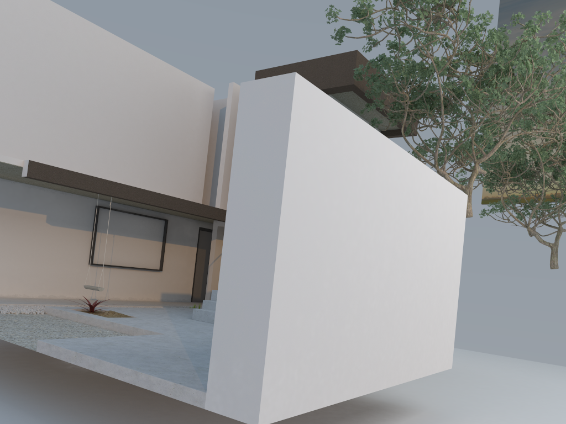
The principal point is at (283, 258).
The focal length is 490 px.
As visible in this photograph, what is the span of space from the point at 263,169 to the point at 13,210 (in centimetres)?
765

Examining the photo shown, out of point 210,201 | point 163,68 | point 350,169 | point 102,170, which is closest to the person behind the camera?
point 350,169

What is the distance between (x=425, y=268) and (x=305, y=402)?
8.43 feet

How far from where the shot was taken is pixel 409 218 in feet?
16.5

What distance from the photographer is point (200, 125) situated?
42.3 ft

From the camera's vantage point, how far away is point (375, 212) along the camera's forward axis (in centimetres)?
437

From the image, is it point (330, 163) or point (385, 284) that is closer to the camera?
point (330, 163)

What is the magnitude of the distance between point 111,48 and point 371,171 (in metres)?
8.67

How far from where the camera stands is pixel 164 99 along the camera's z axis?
38.9ft

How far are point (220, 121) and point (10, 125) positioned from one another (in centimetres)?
603

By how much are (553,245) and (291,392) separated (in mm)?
12599

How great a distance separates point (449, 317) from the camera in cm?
632

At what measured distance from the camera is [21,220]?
9294 mm

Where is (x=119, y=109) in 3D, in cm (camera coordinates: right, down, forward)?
(-364, -331, 1087)

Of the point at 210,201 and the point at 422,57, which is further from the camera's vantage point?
the point at 210,201

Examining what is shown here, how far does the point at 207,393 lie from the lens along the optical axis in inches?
136

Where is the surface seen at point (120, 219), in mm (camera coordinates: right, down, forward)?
(-3683, -875, 11041)

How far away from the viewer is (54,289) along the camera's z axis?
9910 mm

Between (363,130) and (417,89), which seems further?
(417,89)

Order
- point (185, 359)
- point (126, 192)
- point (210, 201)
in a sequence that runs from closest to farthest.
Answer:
point (185, 359), point (126, 192), point (210, 201)

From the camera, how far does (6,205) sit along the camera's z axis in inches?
357

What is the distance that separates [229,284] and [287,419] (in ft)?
9.13

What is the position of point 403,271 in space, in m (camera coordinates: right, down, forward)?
(1.23, 0.14, 4.98)
